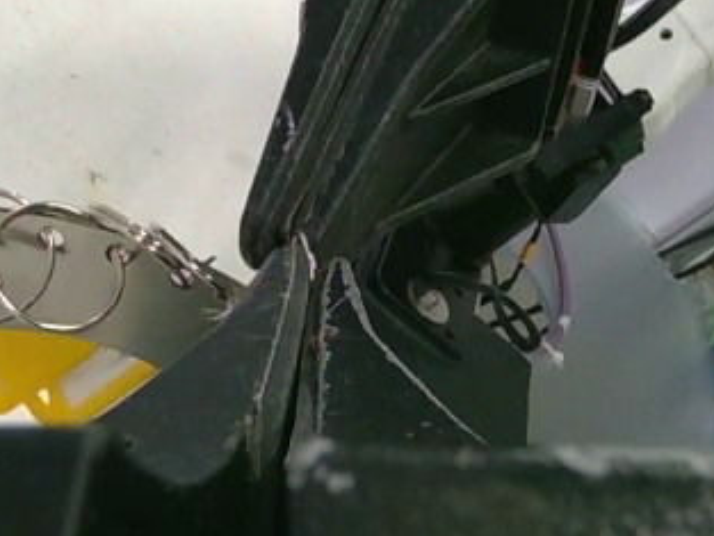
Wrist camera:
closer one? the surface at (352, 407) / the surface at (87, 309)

the surface at (352, 407)

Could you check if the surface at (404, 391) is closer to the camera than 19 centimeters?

yes

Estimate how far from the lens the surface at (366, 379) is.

9.3 centimeters

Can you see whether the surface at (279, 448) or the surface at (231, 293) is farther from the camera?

the surface at (231, 293)

